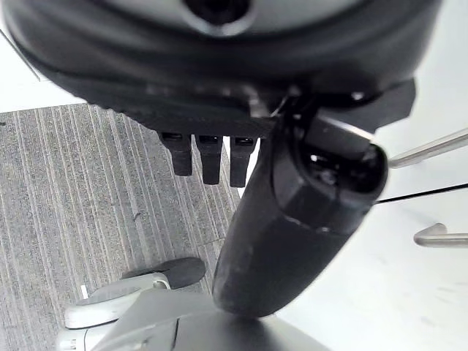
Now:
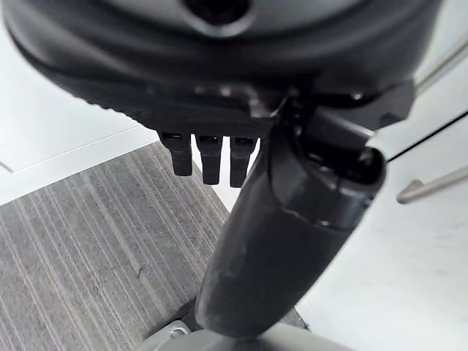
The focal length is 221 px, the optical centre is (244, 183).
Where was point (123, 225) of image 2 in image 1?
[133, 167]
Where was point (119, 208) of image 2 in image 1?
[133, 150]
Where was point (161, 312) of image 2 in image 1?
[145, 259]
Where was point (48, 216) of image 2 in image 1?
[65, 134]
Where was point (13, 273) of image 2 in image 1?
[19, 178]
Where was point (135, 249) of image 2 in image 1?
[138, 194]
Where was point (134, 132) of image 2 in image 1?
hidden
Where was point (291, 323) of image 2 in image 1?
hidden
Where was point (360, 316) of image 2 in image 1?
[331, 330]
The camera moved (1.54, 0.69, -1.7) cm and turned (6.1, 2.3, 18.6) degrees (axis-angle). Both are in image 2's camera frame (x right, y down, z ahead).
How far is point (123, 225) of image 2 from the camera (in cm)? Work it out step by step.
In image 1: (133, 167)
Lens distortion: small
With the camera's turn undone = (133, 167) rotated by (-6.1, -2.3, -18.6) degrees = (126, 229)
Disparity in y = 229 - 225 = 4 px, too small to triangulate
Estimated depth ≈ 58.8 cm
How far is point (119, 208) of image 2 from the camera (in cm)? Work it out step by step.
In image 1: (133, 150)
Lens distortion: small
With the camera's turn undone = (133, 150) rotated by (-6.1, -2.3, -18.6) degrees = (121, 212)
Disparity in y = 212 - 208 = 4 px, too small to triangulate
Estimated depth ≈ 60.0 cm
